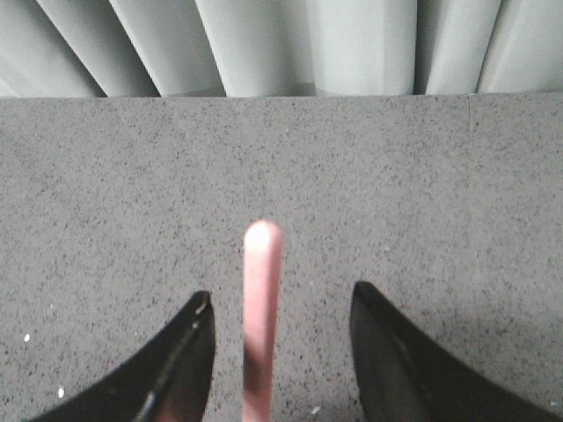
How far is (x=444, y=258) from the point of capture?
0.303 metres

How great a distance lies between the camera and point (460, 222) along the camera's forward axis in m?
0.316

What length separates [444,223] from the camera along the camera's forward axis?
1.043 ft

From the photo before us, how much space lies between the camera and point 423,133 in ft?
1.211

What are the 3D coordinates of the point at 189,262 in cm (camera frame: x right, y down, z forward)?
(-7.1, 4.9, 34.2)

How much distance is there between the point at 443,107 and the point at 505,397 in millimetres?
352

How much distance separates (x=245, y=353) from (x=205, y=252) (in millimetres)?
246

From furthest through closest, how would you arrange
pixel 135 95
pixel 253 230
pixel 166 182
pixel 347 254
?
pixel 135 95 > pixel 166 182 > pixel 347 254 > pixel 253 230

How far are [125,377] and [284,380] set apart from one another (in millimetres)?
223

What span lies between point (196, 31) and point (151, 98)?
0.088 m

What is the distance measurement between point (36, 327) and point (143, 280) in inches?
3.46

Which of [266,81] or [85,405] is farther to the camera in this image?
[266,81]

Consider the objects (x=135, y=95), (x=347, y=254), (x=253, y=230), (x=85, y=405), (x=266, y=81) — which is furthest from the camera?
(x=135, y=95)

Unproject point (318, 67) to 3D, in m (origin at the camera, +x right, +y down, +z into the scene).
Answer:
(0.039, -0.129, 0.420)

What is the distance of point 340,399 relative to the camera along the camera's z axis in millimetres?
265

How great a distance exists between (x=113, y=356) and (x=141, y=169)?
0.572 ft

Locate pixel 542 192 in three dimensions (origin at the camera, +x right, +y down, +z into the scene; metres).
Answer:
(0.191, -0.006, 0.317)

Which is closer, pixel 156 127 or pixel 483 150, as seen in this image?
pixel 483 150

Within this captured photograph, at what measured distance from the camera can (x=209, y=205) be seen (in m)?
0.371

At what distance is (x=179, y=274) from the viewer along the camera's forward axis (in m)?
0.338

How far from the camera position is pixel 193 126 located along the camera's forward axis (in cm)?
43.2

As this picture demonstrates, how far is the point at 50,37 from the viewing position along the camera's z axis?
446mm

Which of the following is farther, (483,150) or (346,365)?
(483,150)
